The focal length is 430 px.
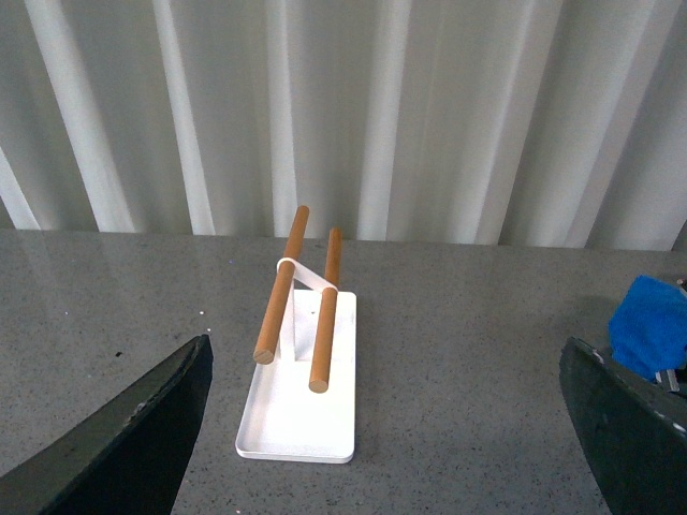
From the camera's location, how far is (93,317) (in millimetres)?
537

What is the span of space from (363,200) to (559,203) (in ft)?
1.055

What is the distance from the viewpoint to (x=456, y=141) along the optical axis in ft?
2.177

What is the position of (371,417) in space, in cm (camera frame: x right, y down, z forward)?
(2.8, 15.3, 42.5)

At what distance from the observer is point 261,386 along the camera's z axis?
0.448 metres

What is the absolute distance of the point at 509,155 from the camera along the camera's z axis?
650 millimetres

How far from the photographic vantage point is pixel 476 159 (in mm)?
663

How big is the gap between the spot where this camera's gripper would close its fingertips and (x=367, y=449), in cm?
33.0

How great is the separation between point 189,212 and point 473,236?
0.480 m

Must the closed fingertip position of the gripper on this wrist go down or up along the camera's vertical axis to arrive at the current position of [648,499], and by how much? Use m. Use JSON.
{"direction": "down", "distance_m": 0.020}

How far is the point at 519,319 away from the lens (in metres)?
0.569

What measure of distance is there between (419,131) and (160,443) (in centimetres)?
62.2

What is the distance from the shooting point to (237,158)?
2.211 feet

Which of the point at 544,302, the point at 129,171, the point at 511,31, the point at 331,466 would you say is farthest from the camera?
the point at 129,171

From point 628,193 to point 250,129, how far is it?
631 mm

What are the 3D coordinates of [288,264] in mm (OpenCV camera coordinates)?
(-51, 1, 394)

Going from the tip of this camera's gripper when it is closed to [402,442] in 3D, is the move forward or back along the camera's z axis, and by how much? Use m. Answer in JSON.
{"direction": "forward", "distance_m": 0.302}

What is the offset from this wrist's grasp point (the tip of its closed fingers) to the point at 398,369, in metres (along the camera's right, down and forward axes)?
(0.053, 0.098, 0.380)

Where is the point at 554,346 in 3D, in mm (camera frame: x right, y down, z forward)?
(261, 102, 527)

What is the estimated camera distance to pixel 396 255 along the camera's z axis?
694 millimetres

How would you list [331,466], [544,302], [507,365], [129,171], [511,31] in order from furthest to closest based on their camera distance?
[129,171]
[544,302]
[511,31]
[507,365]
[331,466]

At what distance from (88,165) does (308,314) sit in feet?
1.389

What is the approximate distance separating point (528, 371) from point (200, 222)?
21.19 inches

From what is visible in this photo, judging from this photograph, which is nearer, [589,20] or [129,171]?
[589,20]

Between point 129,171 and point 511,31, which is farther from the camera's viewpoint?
point 129,171

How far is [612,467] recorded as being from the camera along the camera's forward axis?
0.083 meters
